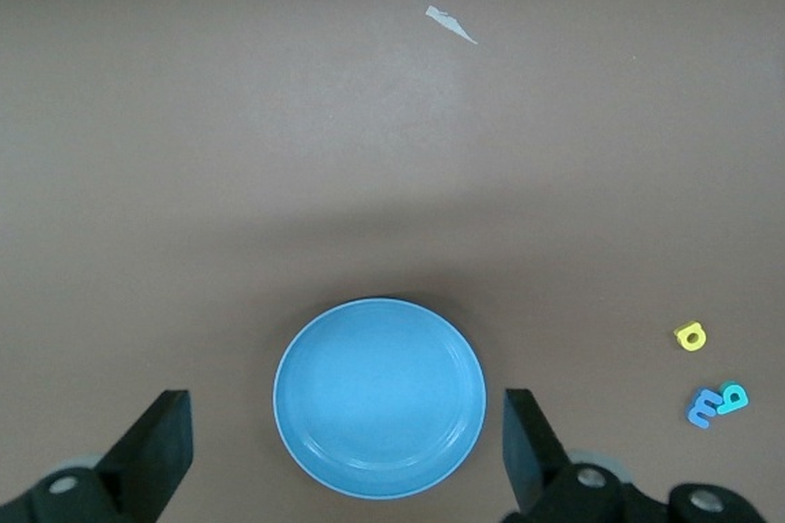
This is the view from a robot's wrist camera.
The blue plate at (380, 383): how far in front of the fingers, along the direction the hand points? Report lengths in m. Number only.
0.338
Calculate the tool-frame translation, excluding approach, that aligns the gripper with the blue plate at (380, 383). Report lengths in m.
right 0.008, down 0.145
